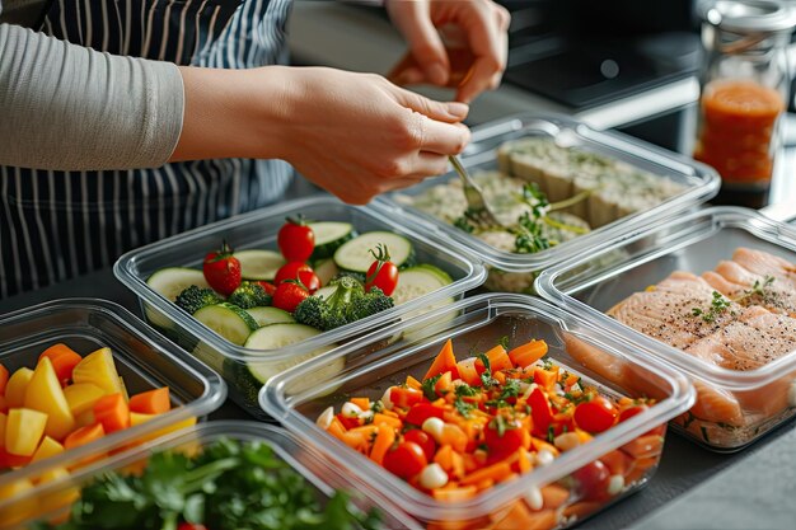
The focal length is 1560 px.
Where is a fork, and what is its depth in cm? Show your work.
Location: (474, 198)
Opposite edges: (452, 155), (488, 228)
Span in pixels = √((488 - 452)² + (228 - 155)²) = 81 px
Actual span ≈ 5.7 cm
Depth = focal length × actual span / span in pixels = 1560 × 5.7 / 81 = 109.8 cm
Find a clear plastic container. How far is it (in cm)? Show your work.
Location: (266, 239)
Opposite edges: (141, 303), (480, 265)
Span in pixels = √((480 - 141)² + (303 - 265)²) = 341 px
Actual span ≈ 22.0 cm
Depth = focal length × actual span / span in pixels = 1560 × 22.0 / 341 = 100.6 cm
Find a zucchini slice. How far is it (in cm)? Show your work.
Location: (370, 242)
Opposite edges: (335, 256), (412, 245)
Span in pixels = √((412 - 335)² + (256 - 245)²) = 78 px
Actual span ≈ 5.2 cm
Depth = focal length × actual span / span in pixels = 1560 × 5.2 / 78 = 104.0 cm
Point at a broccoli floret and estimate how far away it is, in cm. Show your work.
Location: (342, 305)
Opposite edges: (294, 317), (388, 296)
Span in pixels = √((388 - 294)² + (317 - 296)²) = 96 px
Actual span ≈ 5.8 cm
Depth = focal length × actual span / span in pixels = 1560 × 5.8 / 96 = 94.2 cm
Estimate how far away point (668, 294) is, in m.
0.963
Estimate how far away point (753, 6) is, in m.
1.161
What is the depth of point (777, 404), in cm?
88.1
